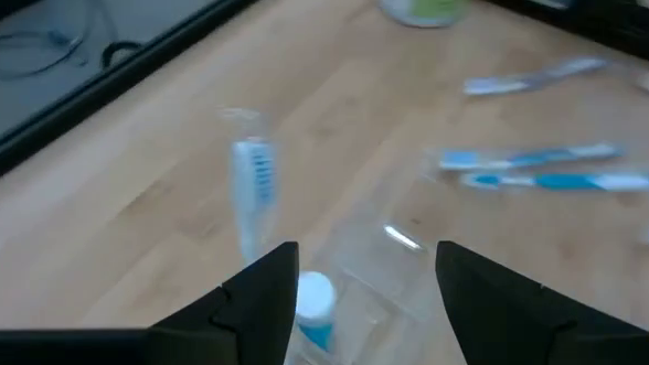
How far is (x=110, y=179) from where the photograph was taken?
1.054 feet

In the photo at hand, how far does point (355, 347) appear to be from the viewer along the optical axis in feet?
0.805

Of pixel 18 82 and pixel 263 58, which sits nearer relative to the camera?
pixel 263 58

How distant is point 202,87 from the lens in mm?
382

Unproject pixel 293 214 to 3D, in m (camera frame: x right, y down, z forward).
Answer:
(-0.026, 0.027, 0.302)

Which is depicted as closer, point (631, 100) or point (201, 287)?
point (201, 287)

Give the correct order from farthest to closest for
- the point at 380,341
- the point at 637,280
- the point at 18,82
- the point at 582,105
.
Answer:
the point at 18,82 > the point at 582,105 > the point at 637,280 > the point at 380,341

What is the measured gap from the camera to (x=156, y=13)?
6.152 ft

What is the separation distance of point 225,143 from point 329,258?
15.0cm

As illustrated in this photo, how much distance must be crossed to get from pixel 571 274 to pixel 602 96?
0.222 metres

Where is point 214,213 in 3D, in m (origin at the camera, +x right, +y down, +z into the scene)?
(-0.092, 0.026, 0.303)

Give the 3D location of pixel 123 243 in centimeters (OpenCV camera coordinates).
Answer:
(-16.2, 4.9, 28.8)

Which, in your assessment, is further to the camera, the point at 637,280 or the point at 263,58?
the point at 263,58

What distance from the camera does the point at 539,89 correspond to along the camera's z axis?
382 mm

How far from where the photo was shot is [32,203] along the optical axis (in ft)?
1.011

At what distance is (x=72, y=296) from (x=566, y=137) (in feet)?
1.491

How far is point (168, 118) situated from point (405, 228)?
253 millimetres

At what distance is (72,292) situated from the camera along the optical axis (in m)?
0.267

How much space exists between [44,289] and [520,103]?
45.9 centimetres

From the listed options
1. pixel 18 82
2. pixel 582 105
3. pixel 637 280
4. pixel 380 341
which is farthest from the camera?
pixel 18 82

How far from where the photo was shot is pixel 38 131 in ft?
1.077

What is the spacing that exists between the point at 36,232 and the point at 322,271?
0.236 metres

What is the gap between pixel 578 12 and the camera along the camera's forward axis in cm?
42.3
